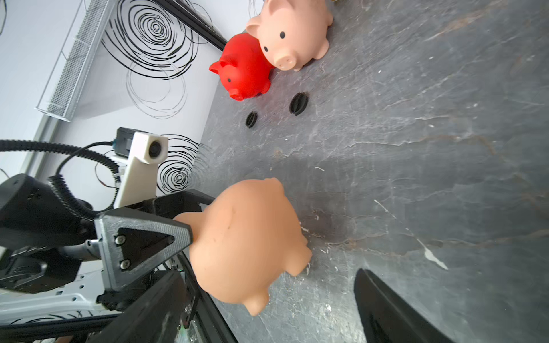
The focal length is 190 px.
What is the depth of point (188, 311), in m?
0.389
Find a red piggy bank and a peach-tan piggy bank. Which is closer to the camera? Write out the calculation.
Red piggy bank: pixel (243, 67), depth ≈ 36.4 cm
Peach-tan piggy bank: pixel (248, 244), depth ≈ 15.8 cm
Comparison: 15.8 < 36.4
Answer: peach-tan piggy bank
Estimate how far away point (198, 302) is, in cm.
38.8
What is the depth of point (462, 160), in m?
0.145
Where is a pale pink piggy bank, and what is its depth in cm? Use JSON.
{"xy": [290, 25], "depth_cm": 25.5}
